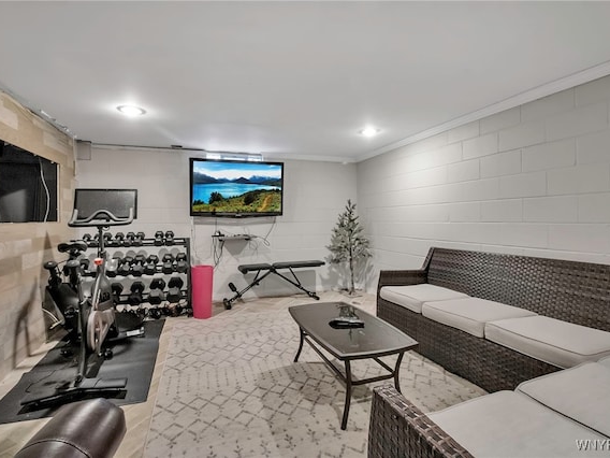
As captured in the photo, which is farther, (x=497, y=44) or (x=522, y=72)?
(x=522, y=72)

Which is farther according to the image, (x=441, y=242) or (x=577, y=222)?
(x=441, y=242)

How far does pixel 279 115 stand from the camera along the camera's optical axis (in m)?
3.25

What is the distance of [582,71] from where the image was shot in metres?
2.35

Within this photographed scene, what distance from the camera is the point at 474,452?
0.99m

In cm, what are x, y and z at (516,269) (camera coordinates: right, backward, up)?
(184, -272, -35)

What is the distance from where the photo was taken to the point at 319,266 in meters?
4.97

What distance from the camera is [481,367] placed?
7.26 feet

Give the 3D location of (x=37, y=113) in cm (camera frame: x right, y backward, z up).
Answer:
(-270, -298, 116)

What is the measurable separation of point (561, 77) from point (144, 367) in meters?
4.15

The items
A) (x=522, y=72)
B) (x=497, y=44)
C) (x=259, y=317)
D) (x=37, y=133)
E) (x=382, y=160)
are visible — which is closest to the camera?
(x=497, y=44)

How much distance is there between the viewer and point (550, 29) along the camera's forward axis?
1852 mm

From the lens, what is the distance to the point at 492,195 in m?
3.11

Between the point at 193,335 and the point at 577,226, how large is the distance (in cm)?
364

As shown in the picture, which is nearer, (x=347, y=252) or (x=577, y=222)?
(x=577, y=222)

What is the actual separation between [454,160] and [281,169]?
2.49 meters

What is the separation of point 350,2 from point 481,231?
8.48 feet

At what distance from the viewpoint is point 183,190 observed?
461cm

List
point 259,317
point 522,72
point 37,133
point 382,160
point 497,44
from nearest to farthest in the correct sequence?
point 497,44, point 522,72, point 37,133, point 259,317, point 382,160

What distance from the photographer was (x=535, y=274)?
2567mm

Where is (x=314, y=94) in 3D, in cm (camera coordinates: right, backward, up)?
(8, -271, 120)

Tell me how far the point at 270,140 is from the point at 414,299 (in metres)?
2.77

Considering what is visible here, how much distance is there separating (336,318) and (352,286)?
2.79 metres
